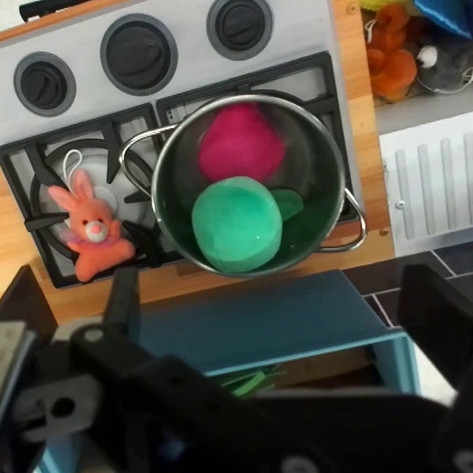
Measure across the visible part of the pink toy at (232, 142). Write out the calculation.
True span ≈ 5.9 cm
Edge pixels: (200, 142), (284, 142)
Apparent span = 284 - 200 = 84 px
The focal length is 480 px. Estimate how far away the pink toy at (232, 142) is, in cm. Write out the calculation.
Depth = focal length × true span / apparent span = 480 × 5.9 / 84 = 33.7 cm
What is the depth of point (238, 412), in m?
0.080
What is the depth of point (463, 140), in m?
0.393
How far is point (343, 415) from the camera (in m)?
0.090
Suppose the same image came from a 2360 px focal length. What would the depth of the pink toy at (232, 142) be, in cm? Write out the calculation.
Depth = focal length × true span / apparent span = 2360 × 5.9 / 84 = 165.8 cm
